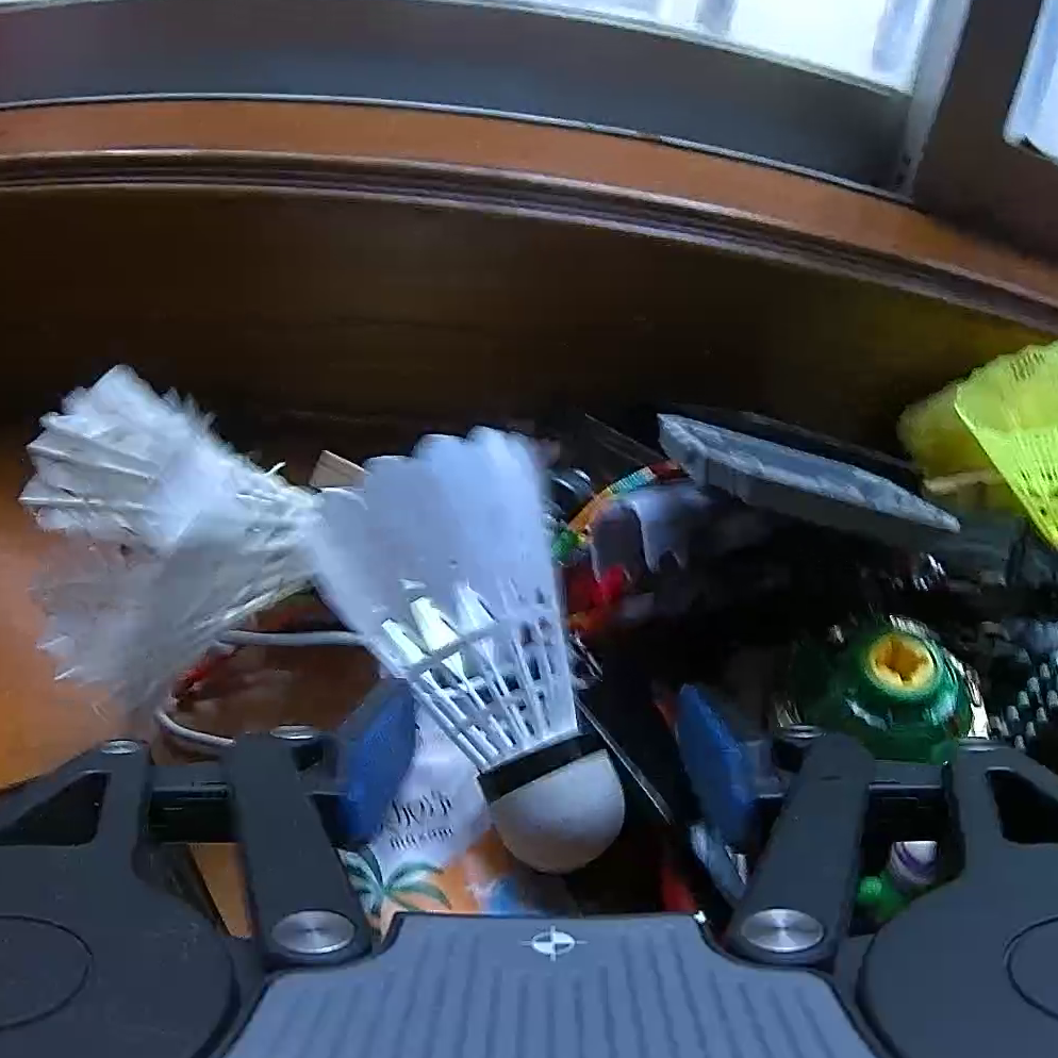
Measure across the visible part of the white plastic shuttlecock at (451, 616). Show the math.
Physical size ≈ 7.0 cm
Edge pixels: (411, 458), (512, 852)
Size in pixels = √((512 - 411)² + (852 - 458)²) = 407 px
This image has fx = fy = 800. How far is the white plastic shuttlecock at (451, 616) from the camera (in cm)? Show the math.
Depth = focal length · physical size / size in pixels = 800 · 7.0 / 407 = 13.8 cm
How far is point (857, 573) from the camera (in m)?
0.172
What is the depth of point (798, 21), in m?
0.406
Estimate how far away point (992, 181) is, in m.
0.329
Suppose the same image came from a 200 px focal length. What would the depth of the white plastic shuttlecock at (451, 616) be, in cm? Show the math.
Depth = focal length · physical size / size in pixels = 200 · 7.0 / 407 = 3.4 cm
